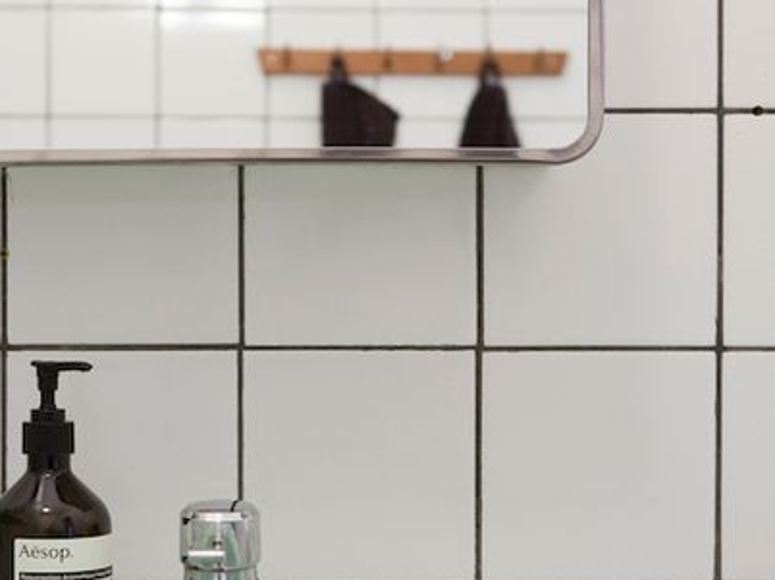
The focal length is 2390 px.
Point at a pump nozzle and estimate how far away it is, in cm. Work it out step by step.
Position in the image: (49, 413)
Edges: (43, 457), (58, 363)
Size in the image = √((58 − 43)² + (457 − 363)²) = 95 px
Physical size ≈ 5.8 cm
Distance from the camera = focal length × physical size / size in the image = 2390 × 5.8 / 95 = 145.9 cm
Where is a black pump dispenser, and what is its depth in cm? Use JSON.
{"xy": [49, 575], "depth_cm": 143.3}
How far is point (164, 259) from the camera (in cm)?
157.9
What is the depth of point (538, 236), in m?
1.581
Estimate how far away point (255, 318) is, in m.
1.579
